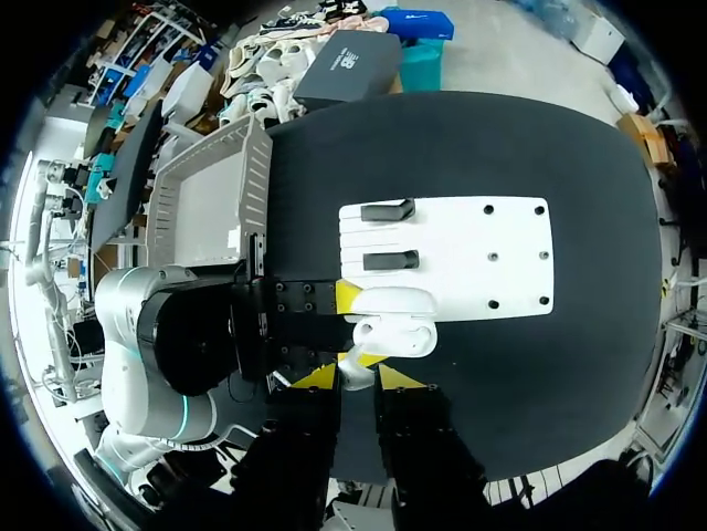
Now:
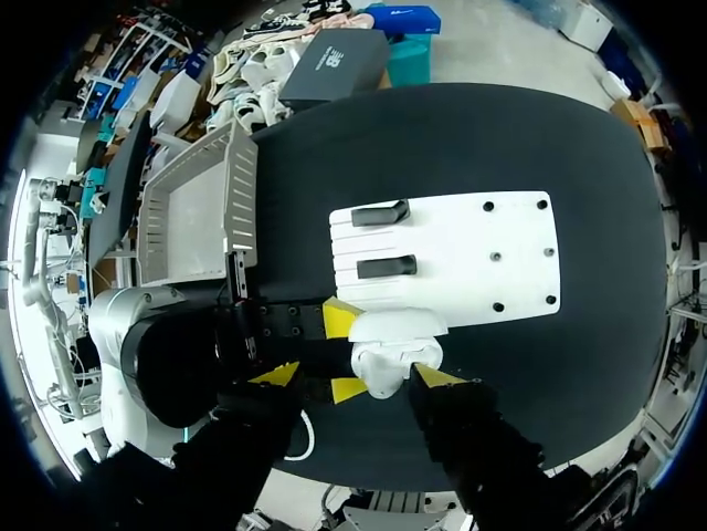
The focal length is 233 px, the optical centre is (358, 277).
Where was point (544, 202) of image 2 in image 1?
[541, 208]
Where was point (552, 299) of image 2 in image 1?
[546, 300]
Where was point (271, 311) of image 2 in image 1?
[286, 288]
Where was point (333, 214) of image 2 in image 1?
[342, 209]
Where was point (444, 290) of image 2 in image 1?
[443, 285]
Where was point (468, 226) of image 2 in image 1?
[469, 226]
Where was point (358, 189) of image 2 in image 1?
[366, 187]
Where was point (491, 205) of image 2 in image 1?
[491, 208]
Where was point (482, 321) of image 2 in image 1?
[477, 317]
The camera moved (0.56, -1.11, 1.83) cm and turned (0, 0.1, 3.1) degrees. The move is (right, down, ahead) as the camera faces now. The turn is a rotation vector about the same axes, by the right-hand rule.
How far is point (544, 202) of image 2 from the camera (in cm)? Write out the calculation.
Match in image 1: (541, 208)
Lens distortion: too large to triangulate
Estimated depth ≈ 21.3 cm
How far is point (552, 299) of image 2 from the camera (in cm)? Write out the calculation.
Match in image 1: (546, 300)
Lens distortion: too large to triangulate
Estimated depth ≈ 21.8 cm
